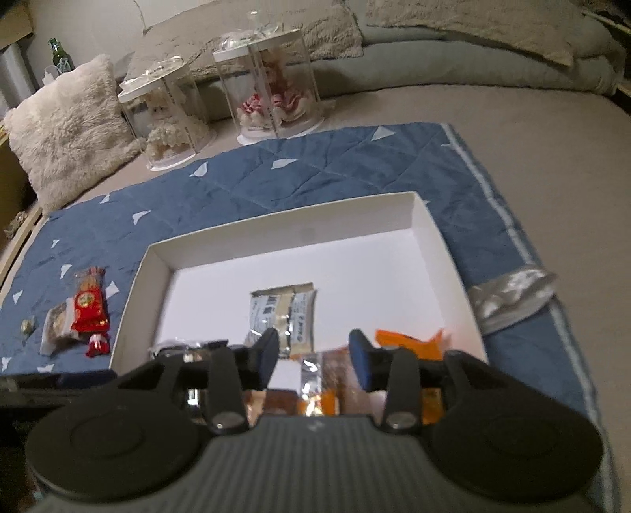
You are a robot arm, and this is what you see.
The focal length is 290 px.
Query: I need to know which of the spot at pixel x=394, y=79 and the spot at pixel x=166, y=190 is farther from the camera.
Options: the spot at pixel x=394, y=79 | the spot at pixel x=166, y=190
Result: the spot at pixel x=394, y=79
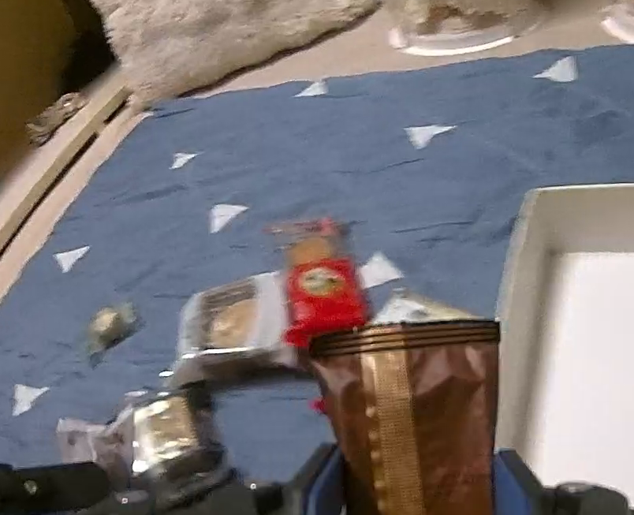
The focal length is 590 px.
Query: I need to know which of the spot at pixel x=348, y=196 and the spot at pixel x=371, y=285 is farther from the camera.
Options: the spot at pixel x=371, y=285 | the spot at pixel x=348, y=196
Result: the spot at pixel x=348, y=196
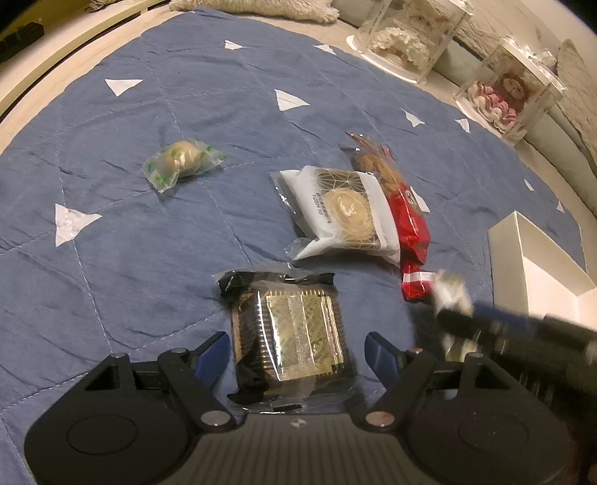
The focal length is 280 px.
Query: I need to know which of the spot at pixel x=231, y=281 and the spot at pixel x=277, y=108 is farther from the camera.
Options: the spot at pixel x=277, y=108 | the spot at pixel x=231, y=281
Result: the spot at pixel x=277, y=108
